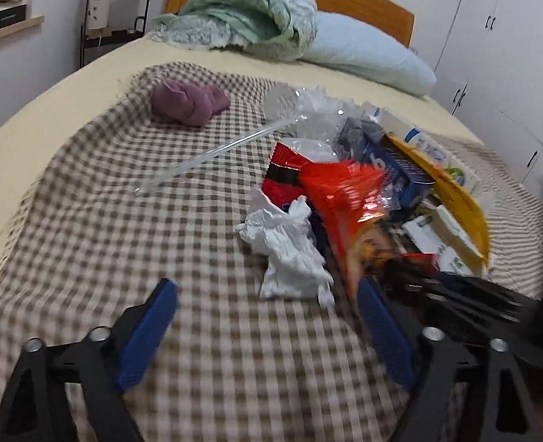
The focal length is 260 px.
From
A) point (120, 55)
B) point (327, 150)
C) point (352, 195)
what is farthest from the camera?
point (120, 55)

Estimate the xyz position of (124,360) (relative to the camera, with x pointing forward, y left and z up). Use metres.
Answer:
(0.062, 0.044, -0.043)

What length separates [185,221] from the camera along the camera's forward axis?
0.663ft

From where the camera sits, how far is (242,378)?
0.425ft

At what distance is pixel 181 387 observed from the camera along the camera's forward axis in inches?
4.59

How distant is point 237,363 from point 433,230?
25.0cm

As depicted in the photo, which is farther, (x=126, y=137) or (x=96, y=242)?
(x=126, y=137)

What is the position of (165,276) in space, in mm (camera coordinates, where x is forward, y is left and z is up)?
(163, 71, -38)

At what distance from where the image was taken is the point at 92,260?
15.3 centimetres

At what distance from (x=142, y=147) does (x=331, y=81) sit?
761 millimetres

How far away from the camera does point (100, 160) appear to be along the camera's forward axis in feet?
0.728

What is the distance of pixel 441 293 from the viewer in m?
0.131

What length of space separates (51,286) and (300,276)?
0.173 m

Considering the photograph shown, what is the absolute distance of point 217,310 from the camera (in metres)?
0.157

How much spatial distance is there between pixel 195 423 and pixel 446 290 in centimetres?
16.4

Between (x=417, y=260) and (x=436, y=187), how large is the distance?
0.137 metres

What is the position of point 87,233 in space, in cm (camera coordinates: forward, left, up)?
(16.6, 14.1, -1.1)

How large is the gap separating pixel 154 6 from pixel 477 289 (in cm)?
184.3

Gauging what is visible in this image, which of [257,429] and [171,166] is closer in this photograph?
[257,429]

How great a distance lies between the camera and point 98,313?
0.129m

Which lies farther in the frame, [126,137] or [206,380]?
[126,137]

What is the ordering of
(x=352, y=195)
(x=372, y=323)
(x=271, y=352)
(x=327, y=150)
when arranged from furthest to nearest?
(x=327, y=150), (x=352, y=195), (x=271, y=352), (x=372, y=323)

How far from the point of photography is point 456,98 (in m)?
1.546
